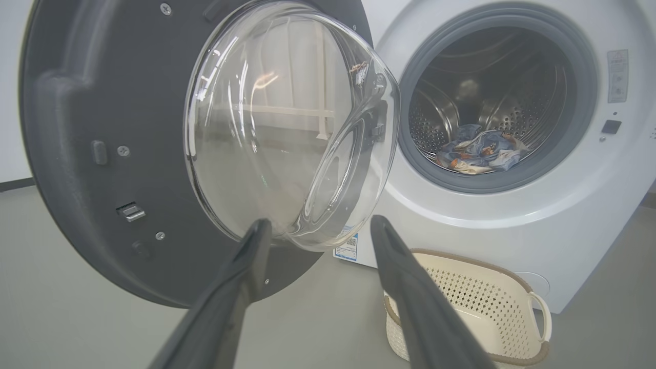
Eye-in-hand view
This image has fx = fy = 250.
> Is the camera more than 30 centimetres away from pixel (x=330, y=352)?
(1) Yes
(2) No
(1) Yes
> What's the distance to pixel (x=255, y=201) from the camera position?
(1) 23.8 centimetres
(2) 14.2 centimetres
(1) 23.8 centimetres
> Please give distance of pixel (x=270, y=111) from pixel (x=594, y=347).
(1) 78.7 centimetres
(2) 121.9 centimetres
(1) 78.7 centimetres
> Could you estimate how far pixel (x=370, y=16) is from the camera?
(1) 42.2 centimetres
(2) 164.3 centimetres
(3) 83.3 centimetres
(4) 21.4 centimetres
(1) 42.2 centimetres
